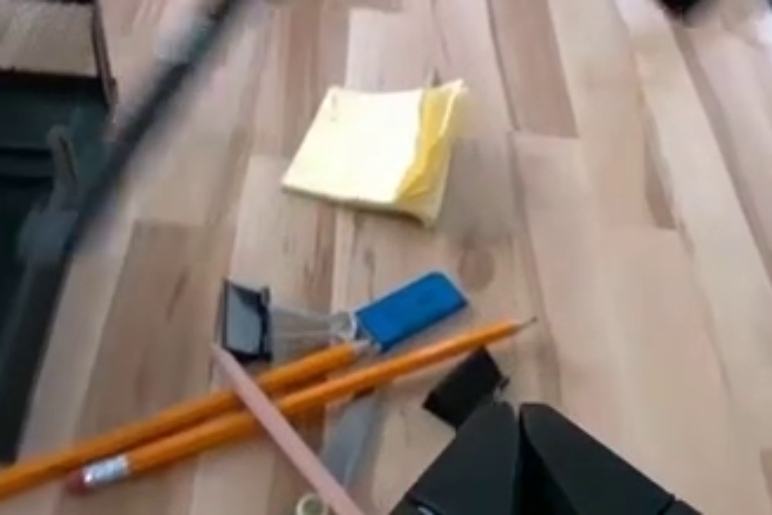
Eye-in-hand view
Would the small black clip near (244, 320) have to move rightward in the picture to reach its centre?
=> yes
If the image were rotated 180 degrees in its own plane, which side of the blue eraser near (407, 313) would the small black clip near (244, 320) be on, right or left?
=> right
